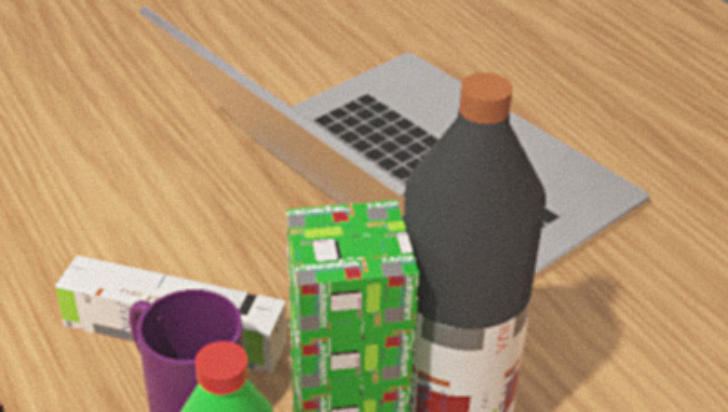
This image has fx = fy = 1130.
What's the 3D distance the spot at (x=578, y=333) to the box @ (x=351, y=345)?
0.295 m.
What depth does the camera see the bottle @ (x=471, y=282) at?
0.697 m.
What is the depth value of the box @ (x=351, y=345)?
0.710 m.
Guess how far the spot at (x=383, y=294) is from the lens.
0.686 m.
